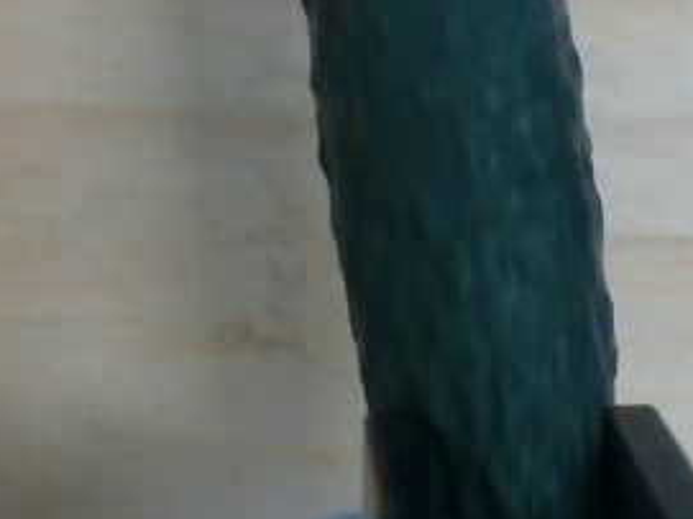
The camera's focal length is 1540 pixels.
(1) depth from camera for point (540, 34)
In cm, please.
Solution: 20.1
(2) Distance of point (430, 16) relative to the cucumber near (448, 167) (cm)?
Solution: 2.0
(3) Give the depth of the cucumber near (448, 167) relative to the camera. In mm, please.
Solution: 194
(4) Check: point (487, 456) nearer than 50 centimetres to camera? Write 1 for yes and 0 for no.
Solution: 1
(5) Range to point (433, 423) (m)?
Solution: 0.190
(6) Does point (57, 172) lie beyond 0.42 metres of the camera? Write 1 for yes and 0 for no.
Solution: 0
